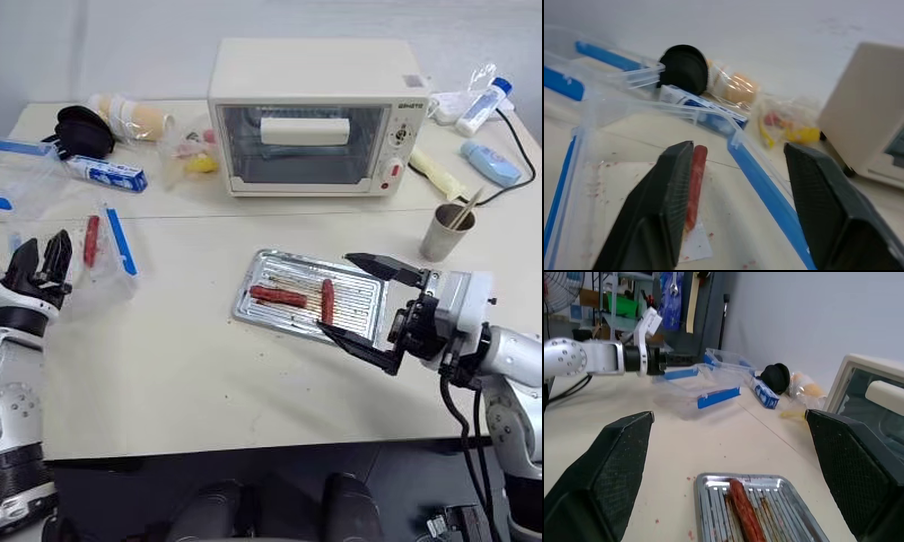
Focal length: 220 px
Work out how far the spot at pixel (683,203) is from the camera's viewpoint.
7.7 cm
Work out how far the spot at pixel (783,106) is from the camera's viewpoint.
43.3 cm
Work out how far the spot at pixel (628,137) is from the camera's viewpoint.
24.5 cm
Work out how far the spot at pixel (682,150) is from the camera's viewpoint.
8.3 cm
